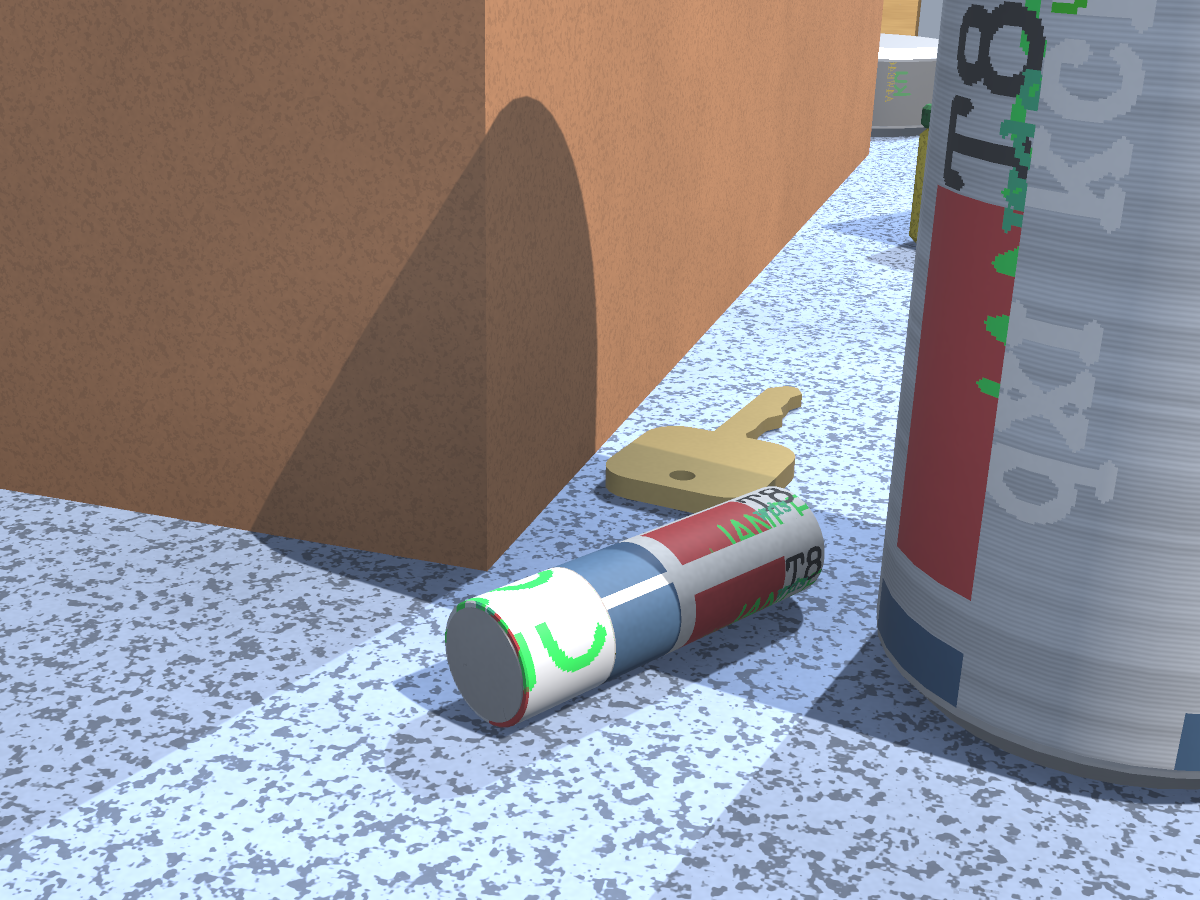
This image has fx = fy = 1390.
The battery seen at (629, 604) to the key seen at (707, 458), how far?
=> 2.6 inches
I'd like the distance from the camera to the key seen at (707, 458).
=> 8.6 inches
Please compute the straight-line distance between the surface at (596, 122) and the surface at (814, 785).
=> 4.2 inches
